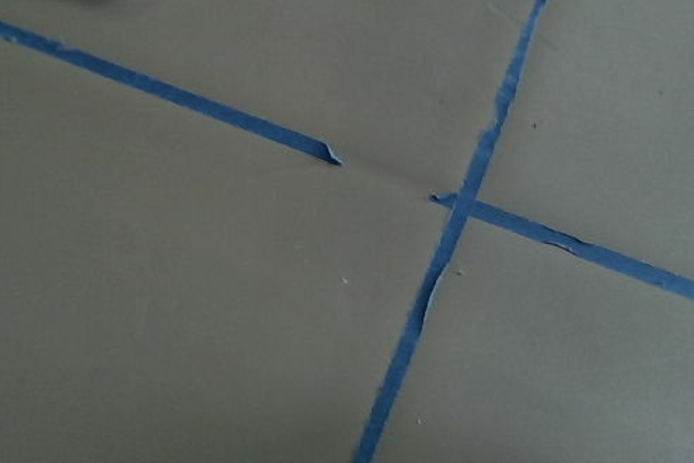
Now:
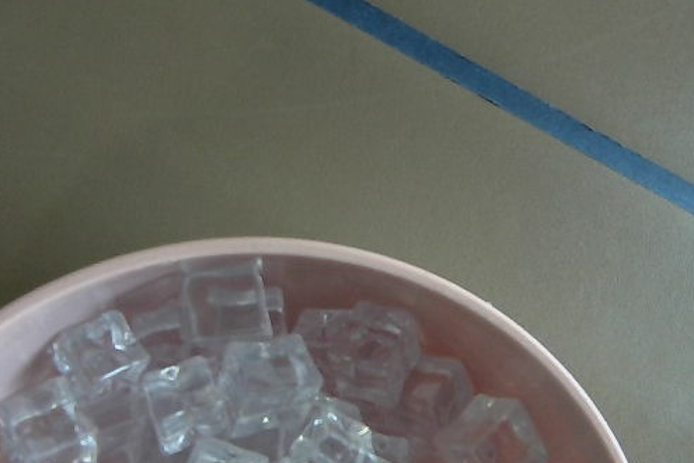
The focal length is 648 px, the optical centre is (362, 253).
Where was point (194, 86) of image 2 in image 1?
[594, 352]
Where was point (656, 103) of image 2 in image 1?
out of view
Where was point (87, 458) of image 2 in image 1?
out of view
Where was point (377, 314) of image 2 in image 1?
out of view
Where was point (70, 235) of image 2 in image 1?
[523, 461]
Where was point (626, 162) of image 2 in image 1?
out of view
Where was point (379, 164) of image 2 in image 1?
out of view
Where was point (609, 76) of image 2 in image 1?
out of view
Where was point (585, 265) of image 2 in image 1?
out of view
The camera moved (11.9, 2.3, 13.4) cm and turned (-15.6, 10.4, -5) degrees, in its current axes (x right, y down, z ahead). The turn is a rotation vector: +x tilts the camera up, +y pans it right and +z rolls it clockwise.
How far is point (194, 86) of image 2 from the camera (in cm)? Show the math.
Match in image 1: (594, 352)
Lens distortion: small
With the camera's turn undone = (594, 352) rotated by (15.6, -10.4, 5) degrees = (465, 188)
Shift in x = 465 - 194 = 271 px
Pixels from centre = 465 - 362 = 103 px
Depth = (focal length × move right - pixels from centre × move ahead) / shift = (648 × 11.9 - 103 × 13.4) / 271 = (7711.2 - 1380.2) / 271 = 6331 / 271 = 23.4 cm
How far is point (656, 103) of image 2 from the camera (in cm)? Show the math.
Match in image 1: out of view, so can't triangulate
Depth by eye ≈ 25.4 cm
